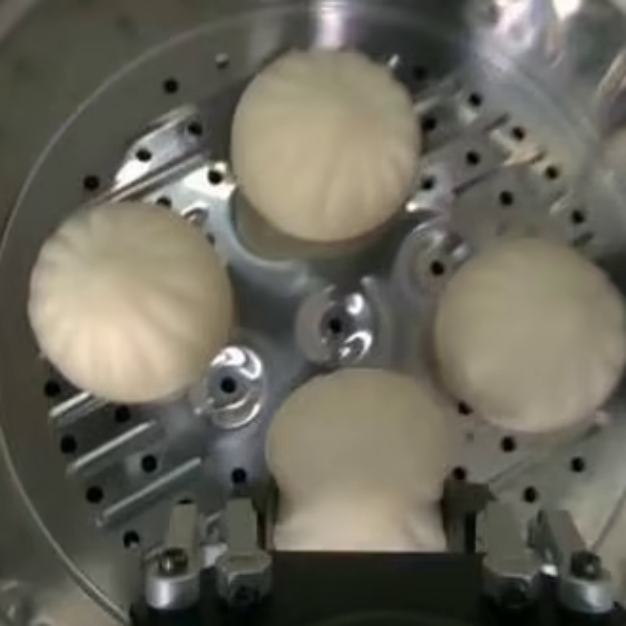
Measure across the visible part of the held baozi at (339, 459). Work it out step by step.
Physical size: about 6.8 cm
Endpoints: (267, 459), (451, 459)
Size in pixels = 451 - 267 = 184 px
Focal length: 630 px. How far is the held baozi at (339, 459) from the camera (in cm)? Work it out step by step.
Distance = focal length * physical size / size in pixels = 630 * 6.8 / 184 = 23.3 cm
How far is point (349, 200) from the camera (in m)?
0.232
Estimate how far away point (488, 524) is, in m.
0.177
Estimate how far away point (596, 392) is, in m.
0.229
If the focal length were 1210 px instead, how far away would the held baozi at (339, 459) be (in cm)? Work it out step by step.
Distance = focal length * physical size / size in pixels = 1210 * 6.8 / 184 = 44.7 cm
